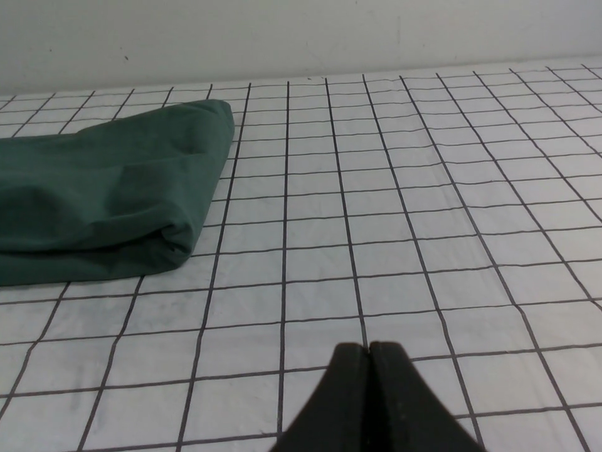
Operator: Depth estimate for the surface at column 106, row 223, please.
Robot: Roughly 0.41 meters.
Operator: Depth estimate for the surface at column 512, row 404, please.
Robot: Roughly 0.28 meters.
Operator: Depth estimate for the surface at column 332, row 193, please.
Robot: Roughly 0.50 meters.
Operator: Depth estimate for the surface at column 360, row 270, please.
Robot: Roughly 0.40 meters.
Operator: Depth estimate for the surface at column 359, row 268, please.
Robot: Roughly 0.40 meters.
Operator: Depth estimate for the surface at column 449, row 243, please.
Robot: Roughly 0.41 meters.
